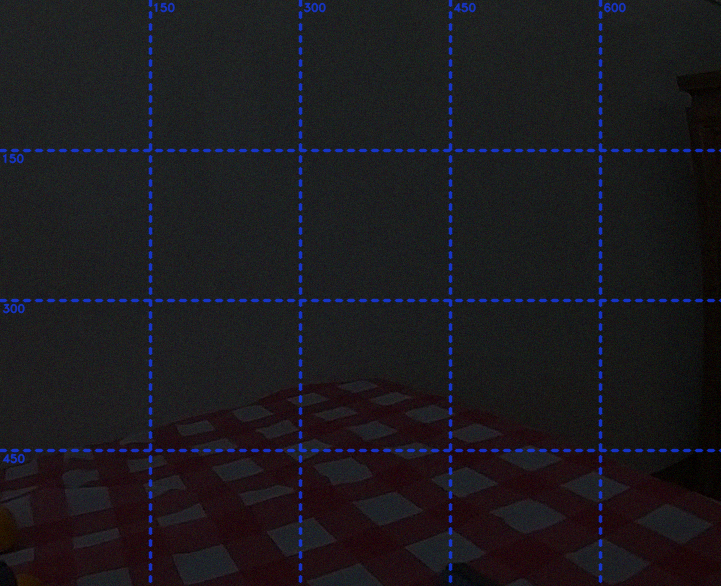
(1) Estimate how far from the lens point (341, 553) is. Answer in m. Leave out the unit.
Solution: 0.315
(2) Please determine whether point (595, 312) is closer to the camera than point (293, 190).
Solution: Nope.
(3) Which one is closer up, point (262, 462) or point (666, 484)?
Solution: point (666, 484)
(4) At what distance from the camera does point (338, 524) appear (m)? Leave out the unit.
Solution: 0.348
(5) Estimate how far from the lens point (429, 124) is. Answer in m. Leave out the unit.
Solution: 0.709
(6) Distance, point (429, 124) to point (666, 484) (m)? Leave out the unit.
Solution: 0.480
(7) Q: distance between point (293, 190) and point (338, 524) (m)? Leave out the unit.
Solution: 0.376
